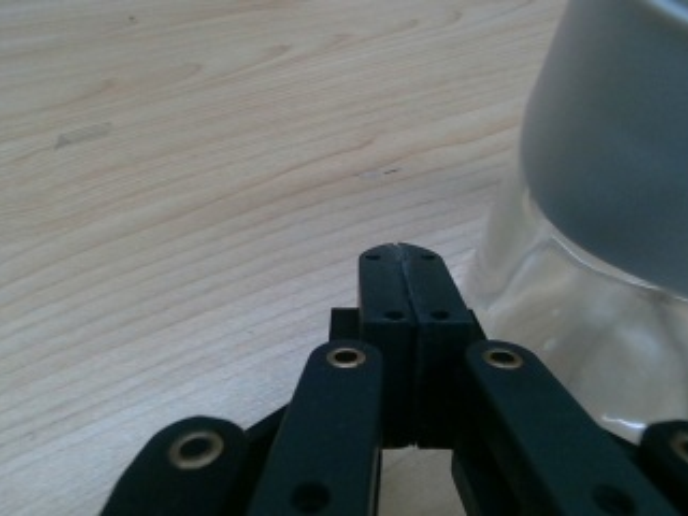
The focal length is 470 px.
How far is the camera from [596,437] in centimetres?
5.5

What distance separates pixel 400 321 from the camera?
82 mm

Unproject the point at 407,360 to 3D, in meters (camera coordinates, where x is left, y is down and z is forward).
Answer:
(-0.011, 0.018, 0.083)

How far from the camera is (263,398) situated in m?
0.179

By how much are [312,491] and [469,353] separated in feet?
0.117

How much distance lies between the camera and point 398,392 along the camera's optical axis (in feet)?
0.277

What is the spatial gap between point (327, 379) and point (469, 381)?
2.2cm

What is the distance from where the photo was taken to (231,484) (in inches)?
2.06

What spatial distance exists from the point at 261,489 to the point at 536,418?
0.114ft

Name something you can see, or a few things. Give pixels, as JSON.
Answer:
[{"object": "jar", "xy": [646, 216]}]

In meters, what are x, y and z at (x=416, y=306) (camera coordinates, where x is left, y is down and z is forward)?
(-0.013, 0.009, 0.087)

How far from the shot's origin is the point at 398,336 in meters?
0.082

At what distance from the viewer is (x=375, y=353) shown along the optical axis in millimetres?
74

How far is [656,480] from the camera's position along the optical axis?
0.055 metres

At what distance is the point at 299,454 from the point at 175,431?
18 millimetres
